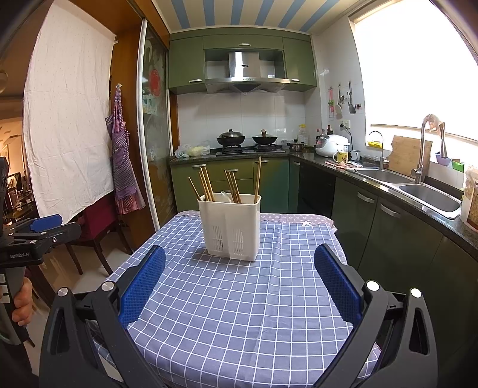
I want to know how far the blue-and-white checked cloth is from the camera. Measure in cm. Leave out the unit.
27.4

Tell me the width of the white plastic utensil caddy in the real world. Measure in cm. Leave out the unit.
13.9

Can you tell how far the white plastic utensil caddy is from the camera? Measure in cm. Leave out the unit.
41.8

